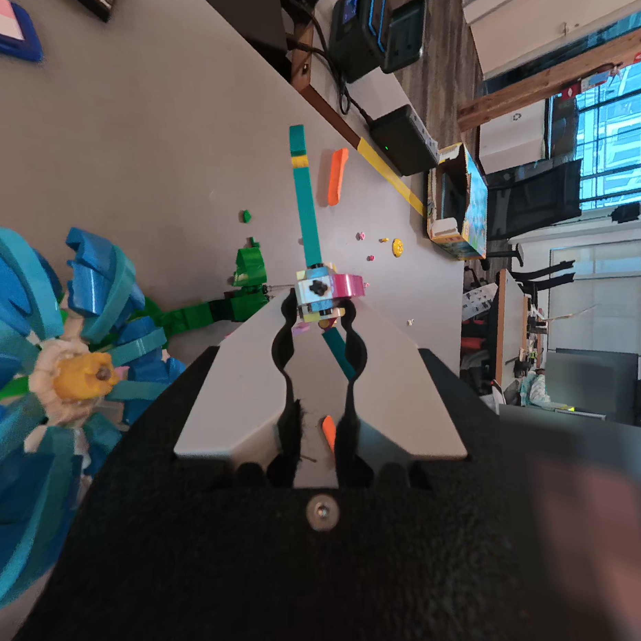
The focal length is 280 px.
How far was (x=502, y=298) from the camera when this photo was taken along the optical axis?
1675 millimetres

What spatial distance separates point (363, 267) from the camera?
0.395 meters

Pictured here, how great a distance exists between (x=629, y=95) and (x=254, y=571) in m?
6.936

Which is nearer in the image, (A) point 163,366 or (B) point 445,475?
(B) point 445,475

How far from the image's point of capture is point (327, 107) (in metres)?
0.328

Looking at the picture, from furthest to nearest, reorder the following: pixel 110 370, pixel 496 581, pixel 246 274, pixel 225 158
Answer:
pixel 225 158 > pixel 246 274 > pixel 110 370 > pixel 496 581

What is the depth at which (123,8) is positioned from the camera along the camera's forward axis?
0.171m

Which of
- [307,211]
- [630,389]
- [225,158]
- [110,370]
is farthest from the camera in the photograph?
[630,389]

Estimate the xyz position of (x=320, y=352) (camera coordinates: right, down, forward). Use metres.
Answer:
(0.000, 0.037, 0.327)

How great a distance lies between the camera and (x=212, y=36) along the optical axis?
8.44 inches

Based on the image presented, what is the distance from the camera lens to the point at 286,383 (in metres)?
0.081

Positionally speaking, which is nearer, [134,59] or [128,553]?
[128,553]

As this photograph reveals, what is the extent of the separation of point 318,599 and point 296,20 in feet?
1.510

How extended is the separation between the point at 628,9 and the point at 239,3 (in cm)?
557.8

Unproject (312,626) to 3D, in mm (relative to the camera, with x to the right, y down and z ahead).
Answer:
(-1, 42, 38)

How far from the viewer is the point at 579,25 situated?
3.306 m

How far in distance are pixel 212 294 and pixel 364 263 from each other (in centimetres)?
23.9

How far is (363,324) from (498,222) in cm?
238.5

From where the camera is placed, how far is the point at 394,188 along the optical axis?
1.523 ft

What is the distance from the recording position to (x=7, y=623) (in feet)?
0.459

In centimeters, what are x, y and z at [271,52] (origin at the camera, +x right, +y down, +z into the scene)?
(-4.8, -26.1, 26.8)

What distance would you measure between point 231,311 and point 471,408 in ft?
0.467

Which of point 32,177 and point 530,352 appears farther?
point 530,352
